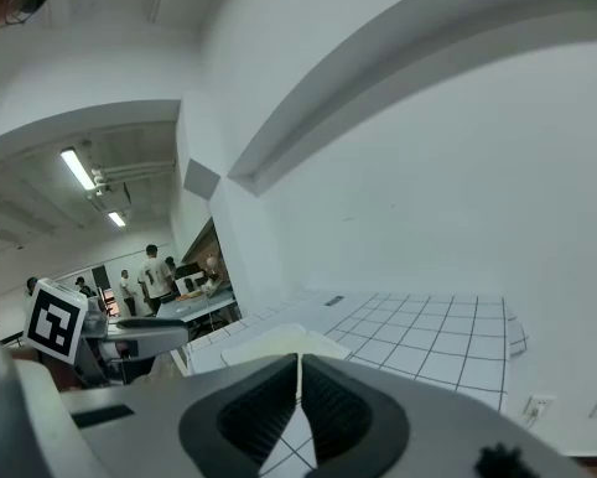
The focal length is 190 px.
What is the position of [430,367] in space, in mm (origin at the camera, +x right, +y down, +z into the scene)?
(216, 203, 223)

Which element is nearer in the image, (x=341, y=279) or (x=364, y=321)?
(x=364, y=321)

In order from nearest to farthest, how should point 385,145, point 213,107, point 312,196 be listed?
point 385,145, point 312,196, point 213,107

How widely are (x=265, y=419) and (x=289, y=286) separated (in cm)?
99.5

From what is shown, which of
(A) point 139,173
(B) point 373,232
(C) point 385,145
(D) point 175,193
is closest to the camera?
(C) point 385,145

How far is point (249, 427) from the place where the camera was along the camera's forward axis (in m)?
0.051

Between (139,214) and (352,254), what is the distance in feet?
19.609

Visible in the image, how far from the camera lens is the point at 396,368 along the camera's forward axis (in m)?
0.249

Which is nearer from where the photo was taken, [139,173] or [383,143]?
[383,143]

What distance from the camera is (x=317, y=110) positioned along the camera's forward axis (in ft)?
2.145

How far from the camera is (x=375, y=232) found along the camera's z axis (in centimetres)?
58.4

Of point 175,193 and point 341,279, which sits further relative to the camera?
point 175,193

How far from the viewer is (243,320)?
0.682 m

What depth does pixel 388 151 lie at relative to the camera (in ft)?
1.647

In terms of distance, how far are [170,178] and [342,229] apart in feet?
13.964

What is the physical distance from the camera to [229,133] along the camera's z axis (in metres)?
0.883

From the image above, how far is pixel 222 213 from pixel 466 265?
3.829ft

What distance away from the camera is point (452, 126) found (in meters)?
0.355

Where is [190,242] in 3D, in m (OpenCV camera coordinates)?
(-1.715, 0.021, 2.745)

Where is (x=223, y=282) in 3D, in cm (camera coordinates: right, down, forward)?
(-74.4, 42.5, 174.7)

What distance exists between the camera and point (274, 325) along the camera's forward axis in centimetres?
57.4

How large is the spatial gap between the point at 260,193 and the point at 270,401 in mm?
1079

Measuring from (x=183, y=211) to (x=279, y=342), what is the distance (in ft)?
9.551
